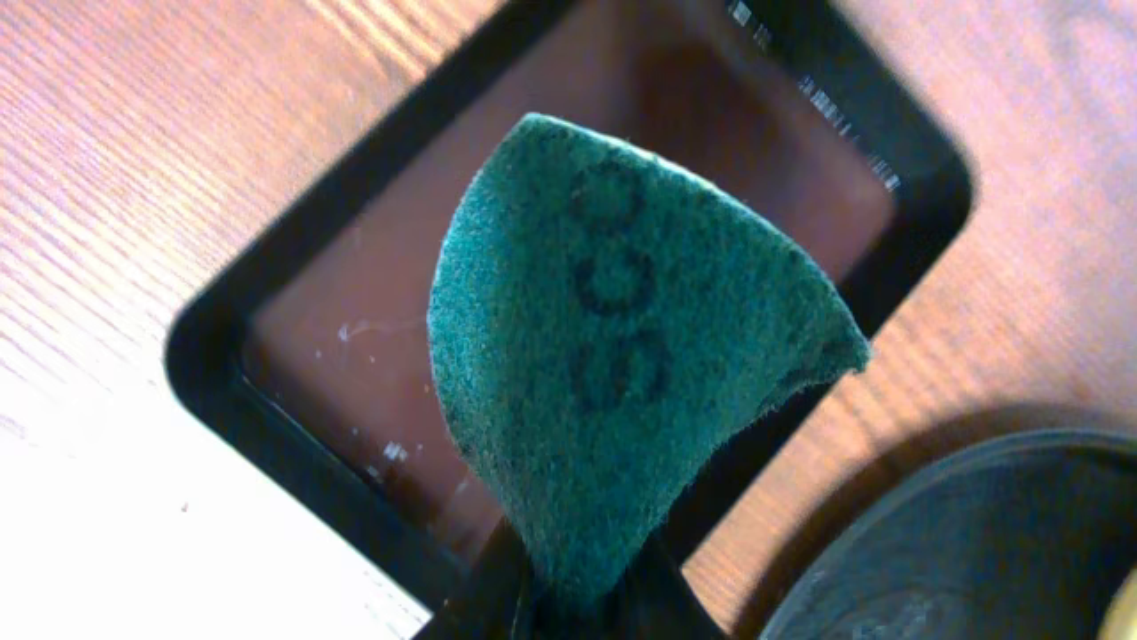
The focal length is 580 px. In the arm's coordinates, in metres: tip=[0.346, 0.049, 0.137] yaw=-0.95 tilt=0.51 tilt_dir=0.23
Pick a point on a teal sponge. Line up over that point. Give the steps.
Teal sponge: pixel (620, 356)
Spot straight below the gripper: (567, 525)
Offset right in the image ~ 0.000 m
Offset up in the image ~ 0.029 m
Image right, in the arm's axes = (cos(yaw), sin(yaw)) = (cos(-0.95), sin(-0.95)) = (0.582, -0.813)
Image up, in the arm's axes = (-sin(yaw), cos(yaw)) = (0.813, 0.582)
Move = offset right * image right + offset up * image up = 0.000 * (0.582, -0.813) + 0.029 * (0.813, 0.582) = (0.024, 0.017) m
Goal = tip + move = (0.346, 0.049) + (0.024, 0.017) = (0.370, 0.066) m
Length of the move = sqrt(0.024**2 + 0.017**2) = 0.029 m
Lined up already (within 0.02 m)? 0.029 >= 0.02, so no
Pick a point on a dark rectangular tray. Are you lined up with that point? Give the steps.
Dark rectangular tray: pixel (233, 356)
Spot straight below the gripper: (567, 525)
Offset right in the image ~ -0.099 m
Offset up in the image ~ 0.020 m
Image right, in the arm's axes = (cos(yaw), sin(yaw)) = (cos(-0.95), sin(-0.95)) = (0.582, -0.813)
Image up, in the arm's axes = (-sin(yaw), cos(yaw)) = (0.813, 0.582)
Move = offset right * image right + offset up * image up = -0.099 * (0.582, -0.813) + 0.020 * (0.813, 0.582) = (-0.041, 0.092) m
Goal = tip + move = (0.346, 0.049) + (-0.041, 0.092) = (0.305, 0.141) m
Length of the move = sqrt((-0.041)**2 + 0.092**2) = 0.101 m
Lined up (within 0.02 m)? 0.101 >= 0.02, so no
